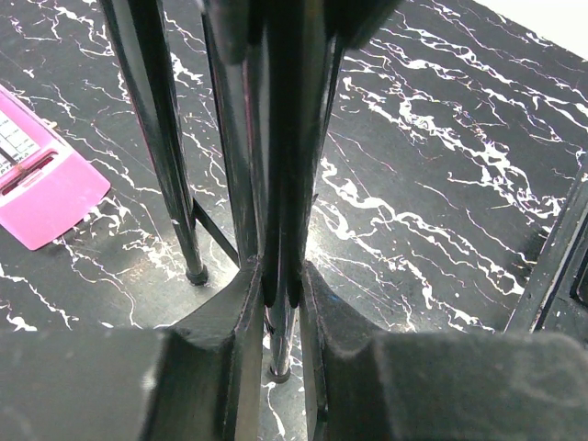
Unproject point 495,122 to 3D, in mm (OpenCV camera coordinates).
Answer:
(257, -125, 440)

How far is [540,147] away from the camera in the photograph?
431 mm

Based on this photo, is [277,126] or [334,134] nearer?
[277,126]

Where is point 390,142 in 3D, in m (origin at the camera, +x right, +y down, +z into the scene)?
(0.118, -0.093, 0.413)

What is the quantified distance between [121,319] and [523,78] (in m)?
0.561

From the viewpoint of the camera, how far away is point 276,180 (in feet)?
0.275

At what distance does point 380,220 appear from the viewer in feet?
1.224

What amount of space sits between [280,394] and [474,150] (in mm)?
344

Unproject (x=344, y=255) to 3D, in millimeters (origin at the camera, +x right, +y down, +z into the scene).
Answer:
(56, 32, 354)

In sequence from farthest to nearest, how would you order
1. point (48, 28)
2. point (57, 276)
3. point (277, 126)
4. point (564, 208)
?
point (48, 28)
point (564, 208)
point (57, 276)
point (277, 126)

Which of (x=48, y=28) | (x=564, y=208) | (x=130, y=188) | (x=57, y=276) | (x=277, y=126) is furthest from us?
(x=48, y=28)

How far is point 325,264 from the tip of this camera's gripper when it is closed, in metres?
0.204

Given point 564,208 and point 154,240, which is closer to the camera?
point 154,240

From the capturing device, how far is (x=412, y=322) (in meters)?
0.334

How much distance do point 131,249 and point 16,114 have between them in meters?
0.140

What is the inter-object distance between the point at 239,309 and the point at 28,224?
300 millimetres

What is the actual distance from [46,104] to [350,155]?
34.1 cm

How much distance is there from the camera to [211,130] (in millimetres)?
399

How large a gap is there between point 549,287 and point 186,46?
1.620 feet

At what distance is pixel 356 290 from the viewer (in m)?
0.341

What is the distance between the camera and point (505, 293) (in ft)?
1.159

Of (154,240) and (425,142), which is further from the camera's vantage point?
(425,142)

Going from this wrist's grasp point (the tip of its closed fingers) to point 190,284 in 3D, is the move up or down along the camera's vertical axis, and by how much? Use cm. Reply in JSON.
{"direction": "down", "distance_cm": 3.8}

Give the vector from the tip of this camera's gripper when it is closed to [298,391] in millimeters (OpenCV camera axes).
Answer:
(11, 124, 153)

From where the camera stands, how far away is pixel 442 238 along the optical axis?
371 millimetres

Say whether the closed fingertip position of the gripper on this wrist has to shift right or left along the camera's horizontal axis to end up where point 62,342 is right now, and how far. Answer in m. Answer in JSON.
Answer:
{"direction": "left", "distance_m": 0.019}

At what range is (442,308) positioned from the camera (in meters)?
0.342
